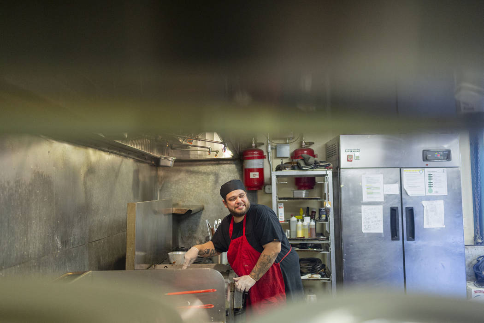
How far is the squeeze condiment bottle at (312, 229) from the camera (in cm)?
391.8
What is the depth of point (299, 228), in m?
3.914
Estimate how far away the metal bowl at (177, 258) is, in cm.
281.4
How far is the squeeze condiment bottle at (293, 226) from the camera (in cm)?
398.2
